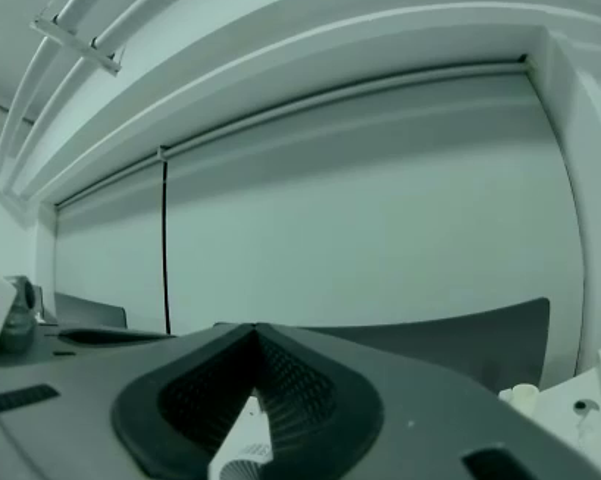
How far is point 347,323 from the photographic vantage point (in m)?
0.71

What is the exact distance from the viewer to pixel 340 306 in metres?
0.72

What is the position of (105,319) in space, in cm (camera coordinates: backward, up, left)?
(-63.6, -32.9, 73.3)

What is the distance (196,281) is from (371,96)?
3.343 feet

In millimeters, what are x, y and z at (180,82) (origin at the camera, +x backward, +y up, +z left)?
(-756, 709, 521)

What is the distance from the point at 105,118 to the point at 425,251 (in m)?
1.60

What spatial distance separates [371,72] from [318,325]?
0.91 m

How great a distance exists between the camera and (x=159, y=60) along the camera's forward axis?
640 mm

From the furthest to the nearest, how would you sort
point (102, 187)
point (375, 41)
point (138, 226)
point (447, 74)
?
point (102, 187), point (138, 226), point (447, 74), point (375, 41)

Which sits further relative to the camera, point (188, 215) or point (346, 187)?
point (188, 215)

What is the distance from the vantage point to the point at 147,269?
97.1cm

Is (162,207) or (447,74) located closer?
(447,74)

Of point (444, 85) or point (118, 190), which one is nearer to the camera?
point (444, 85)

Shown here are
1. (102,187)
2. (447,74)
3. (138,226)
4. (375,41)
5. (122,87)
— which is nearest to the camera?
(375,41)

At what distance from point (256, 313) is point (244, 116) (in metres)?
0.81

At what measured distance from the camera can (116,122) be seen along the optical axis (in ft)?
2.84

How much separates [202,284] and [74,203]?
1.65m

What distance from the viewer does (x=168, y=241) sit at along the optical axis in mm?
936

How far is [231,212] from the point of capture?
0.85 m

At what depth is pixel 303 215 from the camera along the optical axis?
2.518 ft

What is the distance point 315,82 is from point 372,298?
0.78 metres

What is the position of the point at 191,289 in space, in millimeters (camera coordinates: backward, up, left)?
(-881, -226, 464)

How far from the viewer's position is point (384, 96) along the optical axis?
708mm
